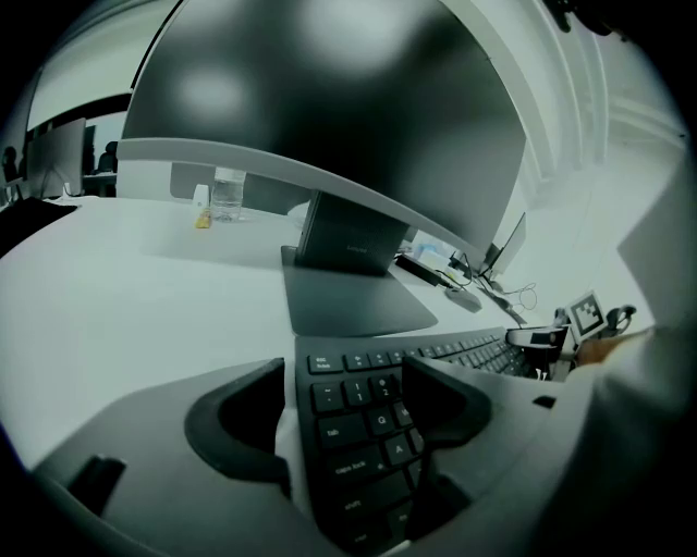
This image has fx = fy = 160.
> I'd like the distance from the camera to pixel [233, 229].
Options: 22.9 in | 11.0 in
11.0 in
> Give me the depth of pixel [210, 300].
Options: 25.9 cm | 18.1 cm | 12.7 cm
12.7 cm
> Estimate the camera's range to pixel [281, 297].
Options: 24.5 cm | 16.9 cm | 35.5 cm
16.9 cm
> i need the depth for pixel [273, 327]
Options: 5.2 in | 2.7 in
5.2 in
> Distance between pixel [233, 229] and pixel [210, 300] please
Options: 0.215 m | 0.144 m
0.215 m
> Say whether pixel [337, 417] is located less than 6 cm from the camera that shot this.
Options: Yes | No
No
